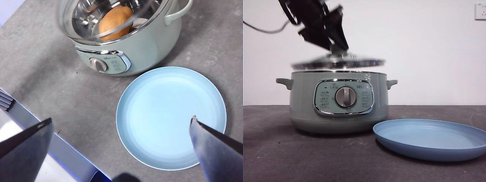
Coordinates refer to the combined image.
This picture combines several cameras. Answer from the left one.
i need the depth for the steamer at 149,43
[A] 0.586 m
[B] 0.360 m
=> B
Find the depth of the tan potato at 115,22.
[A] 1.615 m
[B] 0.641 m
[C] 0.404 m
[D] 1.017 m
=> C
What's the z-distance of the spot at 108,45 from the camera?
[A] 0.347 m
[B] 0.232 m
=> A
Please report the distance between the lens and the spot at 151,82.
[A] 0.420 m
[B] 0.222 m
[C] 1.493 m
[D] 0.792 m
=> A
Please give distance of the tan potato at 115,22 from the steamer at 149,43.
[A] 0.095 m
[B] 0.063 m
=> A
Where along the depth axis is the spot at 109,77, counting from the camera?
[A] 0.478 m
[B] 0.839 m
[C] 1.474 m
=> A
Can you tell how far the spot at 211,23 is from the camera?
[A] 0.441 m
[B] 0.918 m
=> A
